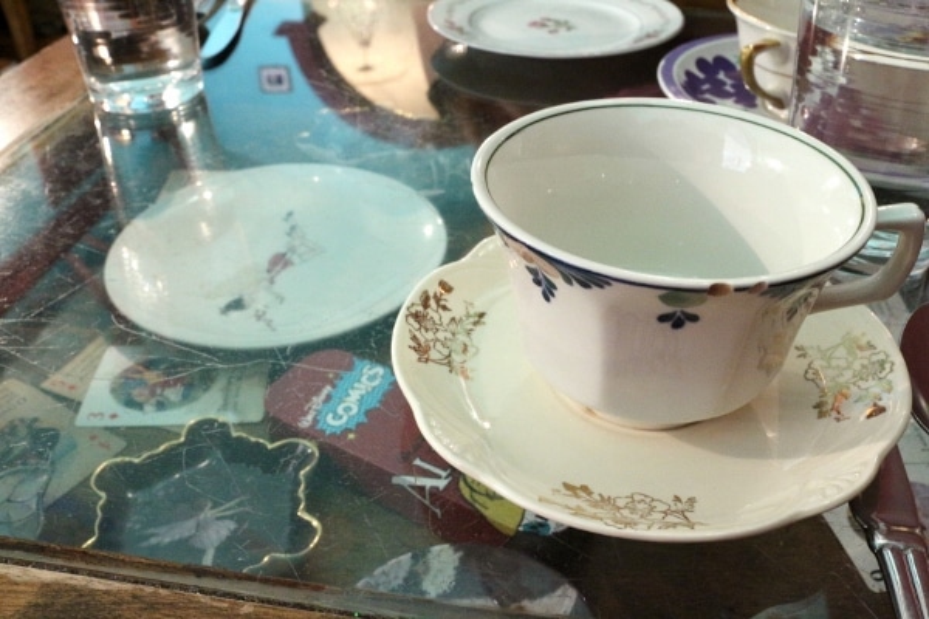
Prompt: Point (129, 444) is how far from the teacup handle @ (886, 271)?
Response: roughly 0.227 meters

Prompt: How do the ceramic dish @ (647, 466) and point (387, 126) compare, which is closer to the camera?
Response: the ceramic dish @ (647, 466)

Prompt: For this photo, is the blue patterned plate @ (706, 73) or the teacup handle @ (886, 271) closer to the camera?
Response: the teacup handle

Prompt: For this image, determine the depth of point (459, 415).
Response: roughly 0.368 meters

Prompt: is point (240, 280) closer than 0.34 meters to the camera
(Y/N)
Response: N

Prompt: How far apart are the ceramic dish @ (647, 466) and the blue patterned plate @ (706, 73) in real space, point to point?
Response: roughly 0.286 meters

Prompt: What is the distance between the camera and point (129, 444)?
Response: roughly 0.392 meters

Prompt: Report the point-to-point distance between point (459, 415) and point (387, 126).
Response: roughly 0.239 meters

